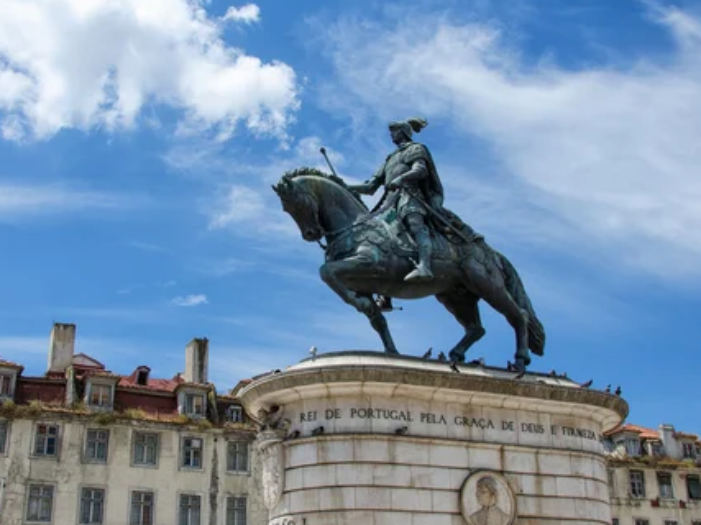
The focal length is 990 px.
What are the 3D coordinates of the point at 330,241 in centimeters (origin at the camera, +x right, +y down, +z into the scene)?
(-36, -37, 1787)

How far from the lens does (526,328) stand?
18794mm

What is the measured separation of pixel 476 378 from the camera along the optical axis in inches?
651

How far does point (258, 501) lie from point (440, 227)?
28.5 m

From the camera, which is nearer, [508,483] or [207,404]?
[508,483]

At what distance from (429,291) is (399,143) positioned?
10.6ft

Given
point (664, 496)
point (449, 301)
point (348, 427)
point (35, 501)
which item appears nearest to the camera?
point (348, 427)

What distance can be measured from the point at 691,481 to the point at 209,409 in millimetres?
27977

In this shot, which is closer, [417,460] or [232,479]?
[417,460]

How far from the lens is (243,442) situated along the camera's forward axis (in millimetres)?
44416

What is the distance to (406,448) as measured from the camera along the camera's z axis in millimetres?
15757

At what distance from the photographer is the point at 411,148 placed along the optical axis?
18.8 metres

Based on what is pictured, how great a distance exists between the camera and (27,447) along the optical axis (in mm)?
40406

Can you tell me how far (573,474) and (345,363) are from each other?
451cm

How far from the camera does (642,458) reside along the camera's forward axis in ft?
177

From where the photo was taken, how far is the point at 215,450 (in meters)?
43.6

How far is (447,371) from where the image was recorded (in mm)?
16473

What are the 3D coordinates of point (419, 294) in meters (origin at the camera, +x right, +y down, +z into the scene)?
(1.24, 0.58, 17.91)

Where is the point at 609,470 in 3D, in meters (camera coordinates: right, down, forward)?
(13.66, 10.95, 52.62)

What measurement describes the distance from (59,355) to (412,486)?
33898 mm

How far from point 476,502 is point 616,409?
3885 millimetres

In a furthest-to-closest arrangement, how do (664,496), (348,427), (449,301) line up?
(664,496), (449,301), (348,427)

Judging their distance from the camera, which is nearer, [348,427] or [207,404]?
[348,427]
